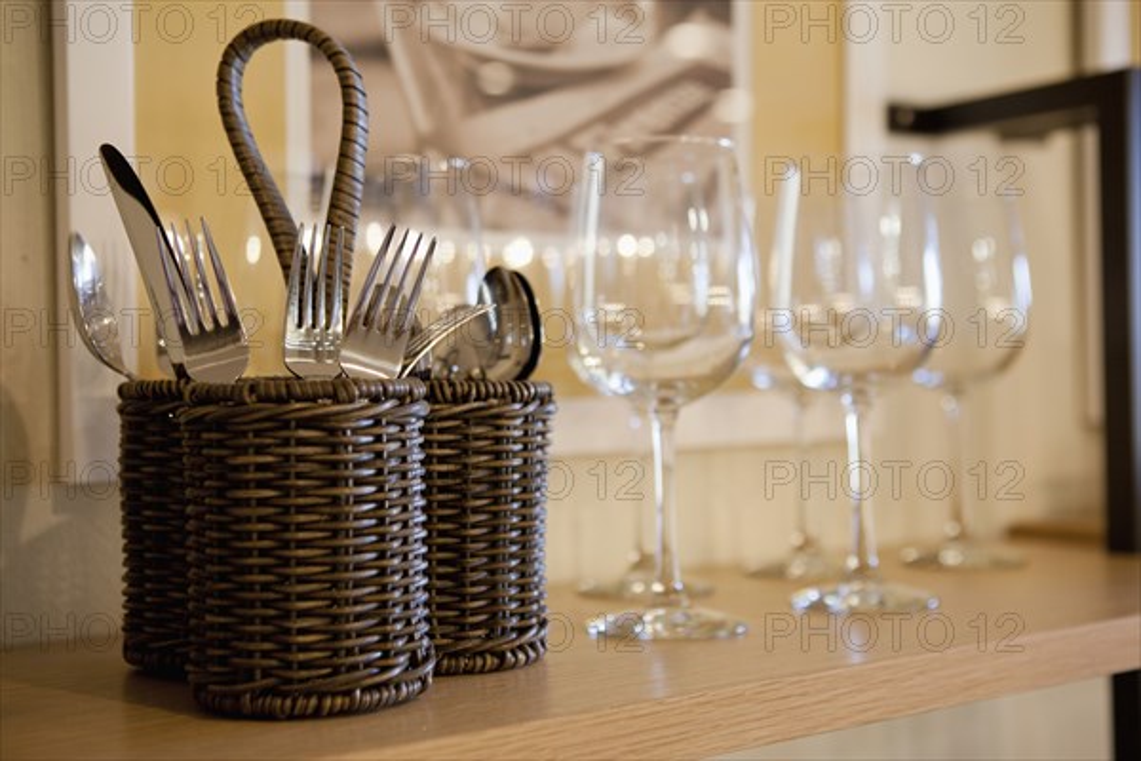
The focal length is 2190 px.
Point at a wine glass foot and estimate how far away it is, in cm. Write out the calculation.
Position in the image: (668, 624)
Opposite edges: (586, 624), (746, 624)
Apparent size = 746 - 586 = 160 px
Actual size ≈ 7.1 cm
Distance = focal length × actual size / apparent size = 2190 × 7.1 / 160 = 97.2 cm
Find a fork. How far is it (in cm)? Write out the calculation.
Position in the image: (202, 311)
Opposite edges: (172, 225), (225, 381)
Apparent size = √((225 - 172)² + (381 - 225)²) = 165 px
Actual size ≈ 6.3 cm
Distance = focal length × actual size / apparent size = 2190 × 6.3 / 165 = 83.6 cm
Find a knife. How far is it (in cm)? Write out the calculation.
Position in the image: (145, 246)
Opposite edges: (113, 145), (181, 373)
Apparent size = √((181 - 113)² + (373 - 145)²) = 238 px
Actual size ≈ 8.9 cm
Distance = focal length × actual size / apparent size = 2190 × 8.9 / 238 = 81.9 cm
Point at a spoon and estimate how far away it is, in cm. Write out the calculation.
Position in the image: (94, 307)
Opposite edges: (73, 233), (124, 377)
Apparent size = √((124 - 73)² + (377 - 233)²) = 153 px
Actual size ≈ 6.3 cm
Distance = focal length × actual size / apparent size = 2190 × 6.3 / 153 = 90.2 cm
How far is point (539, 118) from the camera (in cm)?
117.0
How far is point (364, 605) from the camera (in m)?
0.810
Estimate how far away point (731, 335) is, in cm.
97.1
